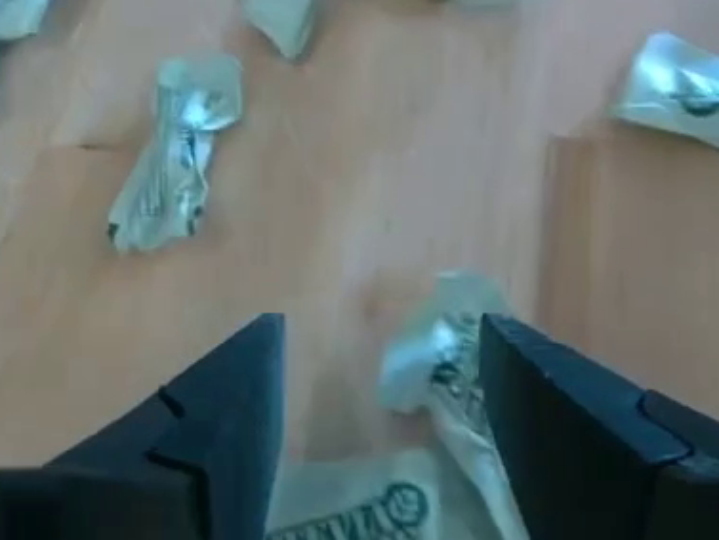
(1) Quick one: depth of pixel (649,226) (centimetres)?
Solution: 13.6 centimetres
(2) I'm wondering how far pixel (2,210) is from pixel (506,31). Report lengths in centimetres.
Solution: 14.0 centimetres
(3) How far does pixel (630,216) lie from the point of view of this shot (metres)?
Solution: 0.137 metres
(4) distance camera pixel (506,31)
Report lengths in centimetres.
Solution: 15.8 centimetres
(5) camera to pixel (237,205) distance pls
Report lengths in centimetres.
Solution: 15.1 centimetres
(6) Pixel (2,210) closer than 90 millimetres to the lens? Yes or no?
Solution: no
